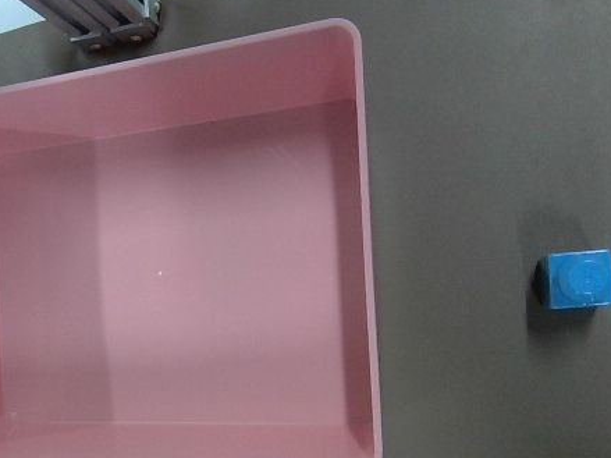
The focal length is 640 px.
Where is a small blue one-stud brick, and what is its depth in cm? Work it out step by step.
Location: (574, 279)
Edges: (574, 252), (578, 306)
Apparent size = sqrt((578 - 574)^2 + (306 - 252)^2) = 54 px
True size: about 3.0 cm
Distance from the camera = focal length * true size / apparent size = 640 * 3.0 / 54 = 35.6 cm
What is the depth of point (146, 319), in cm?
48.6
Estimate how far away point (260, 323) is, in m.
0.456
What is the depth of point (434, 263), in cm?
41.8
